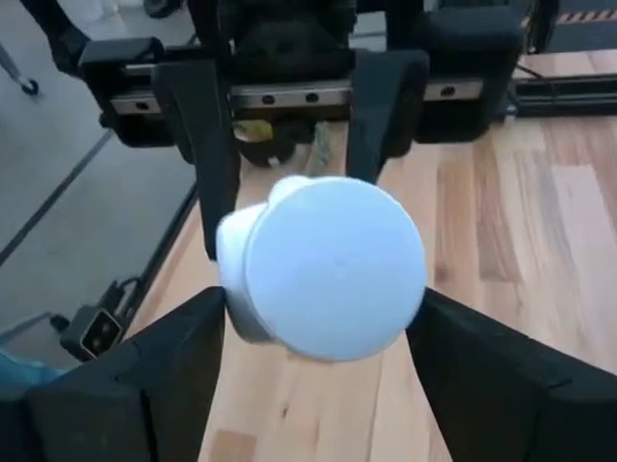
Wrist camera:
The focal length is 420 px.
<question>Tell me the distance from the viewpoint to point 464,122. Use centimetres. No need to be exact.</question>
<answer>21</answer>
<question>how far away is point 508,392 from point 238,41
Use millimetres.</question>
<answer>170</answer>
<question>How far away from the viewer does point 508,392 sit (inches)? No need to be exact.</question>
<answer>3</answer>
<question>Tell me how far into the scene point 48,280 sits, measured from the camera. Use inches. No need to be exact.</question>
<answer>66</answer>
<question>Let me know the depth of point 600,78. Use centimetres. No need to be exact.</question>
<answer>62</answer>
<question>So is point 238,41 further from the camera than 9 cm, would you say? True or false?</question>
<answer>True.</answer>
